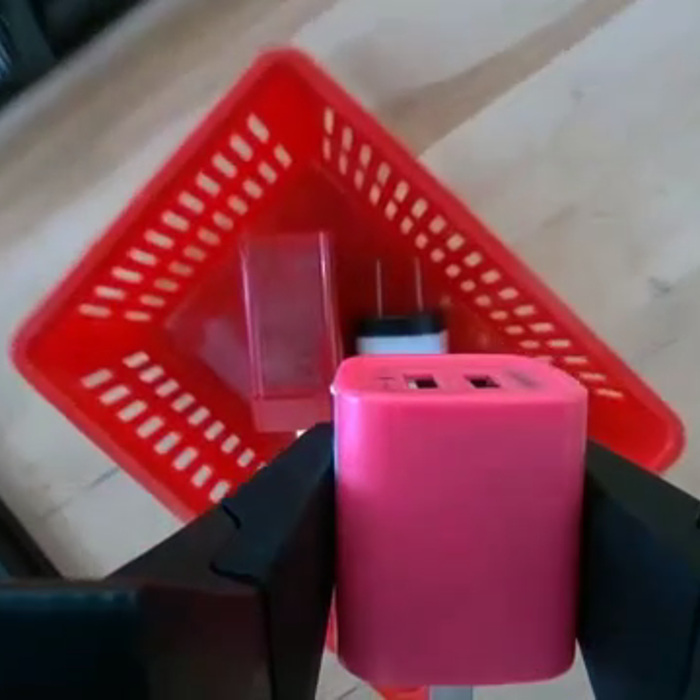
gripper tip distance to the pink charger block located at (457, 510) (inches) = 1.2
